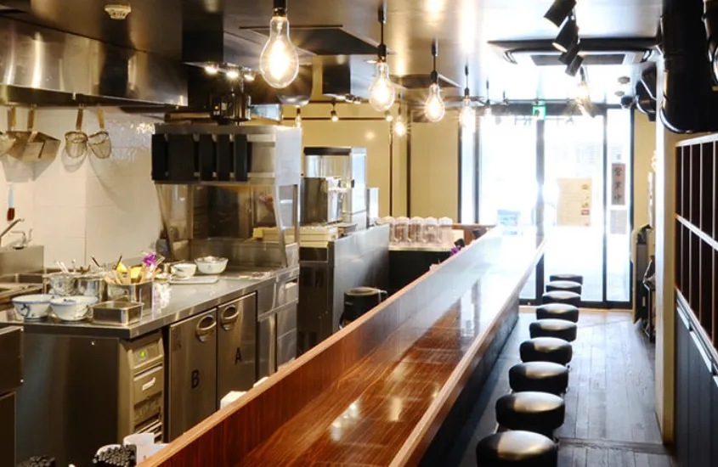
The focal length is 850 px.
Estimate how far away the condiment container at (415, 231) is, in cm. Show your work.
Edge pixels: (417, 216), (416, 243)
Real size: about 31.8 cm
Size in pixels = sqrt((417 - 416)^2 + (243 - 216)^2) = 27 px
Distance from the camera = focal length * real size / size in pixels = 850 * 31.8 / 27 = 1001.1 cm
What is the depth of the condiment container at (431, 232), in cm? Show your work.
Edge pixels: (431, 217), (431, 244)
Real size: about 32.2 cm
Size in pixels = 244 - 217 = 27 px
Distance from the camera = focal length * real size / size in pixels = 850 * 32.2 / 27 = 1013.7 cm
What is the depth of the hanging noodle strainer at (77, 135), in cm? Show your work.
Edge pixels: (78, 108), (76, 159)
Real size: about 38.9 cm
Size in pixels = sqrt((78 - 76)^2 + (159 - 108)^2) = 51 px
Distance from the camera = focal length * real size / size in pixels = 850 * 38.9 / 51 = 648.3 cm
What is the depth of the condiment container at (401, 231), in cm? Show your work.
Edge pixels: (401, 216), (399, 242)
Real size: about 31.3 cm
Size in pixels = sqrt((401 - 399)^2 + (242 - 216)^2) = 26 px
Distance from the camera = focal length * real size / size in pixels = 850 * 31.3 / 26 = 1023.3 cm
